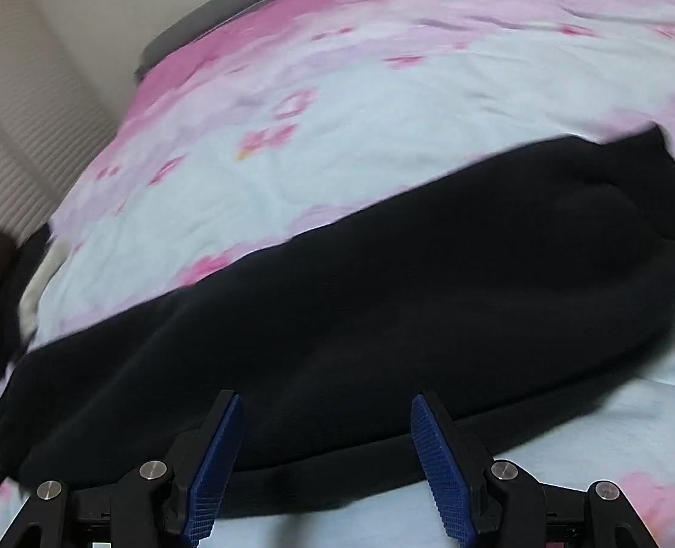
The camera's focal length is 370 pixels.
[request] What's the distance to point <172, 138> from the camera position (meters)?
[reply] 0.628 m
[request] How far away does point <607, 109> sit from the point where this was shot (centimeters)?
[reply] 24.2 cm
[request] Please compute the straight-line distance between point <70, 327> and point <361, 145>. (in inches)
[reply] 15.4 in
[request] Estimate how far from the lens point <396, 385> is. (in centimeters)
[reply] 13.4 cm
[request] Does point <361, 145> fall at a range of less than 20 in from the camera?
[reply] Yes
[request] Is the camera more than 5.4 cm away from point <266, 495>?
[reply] Yes
